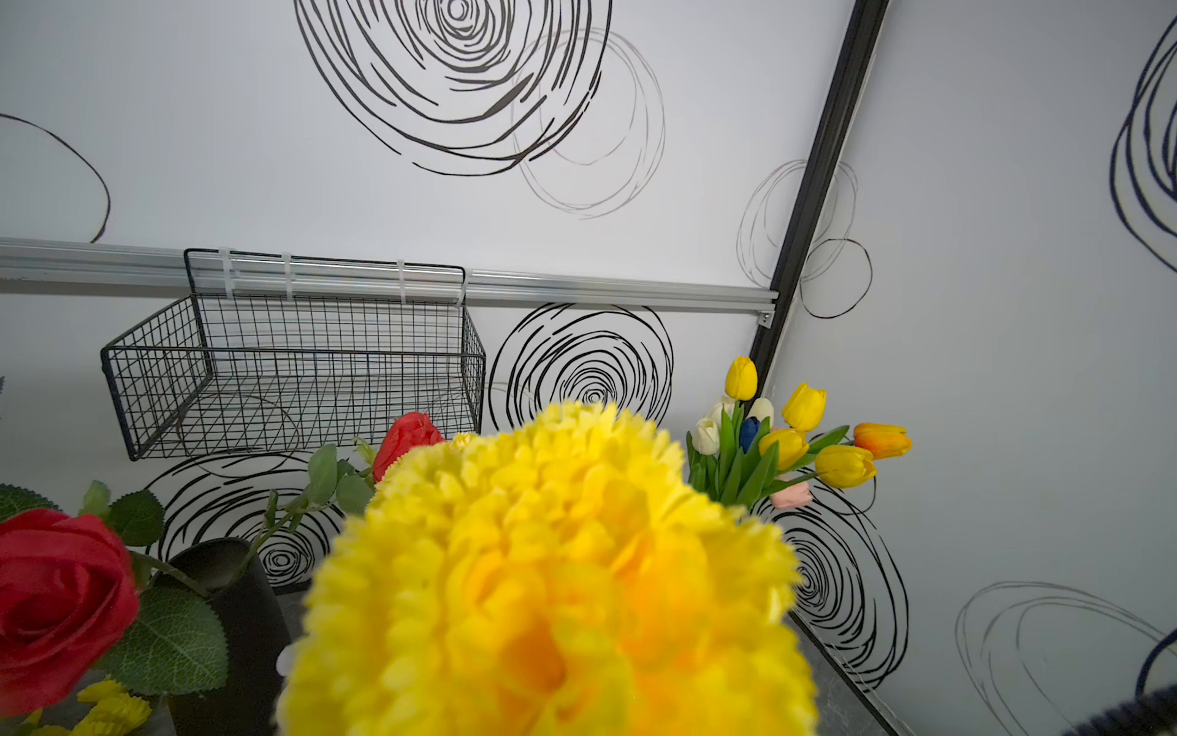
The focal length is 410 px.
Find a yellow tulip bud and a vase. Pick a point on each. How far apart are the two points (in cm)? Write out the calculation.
Yellow tulip bud: pixel (803, 412), depth: about 40.5 cm
Vase: pixel (235, 709), depth: about 36.7 cm
Offset in the image plane: about 58.3 cm
Depth offset = 40.5 - 36.7 = 3.8 cm
Total distance = sqrt(offset in the image plane^2 + depth offset^2) = sqrt(58.3^2 + 3.8^2) = 58.4 cm
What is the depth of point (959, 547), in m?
0.496
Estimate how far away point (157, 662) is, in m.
0.185
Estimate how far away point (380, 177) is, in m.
0.454
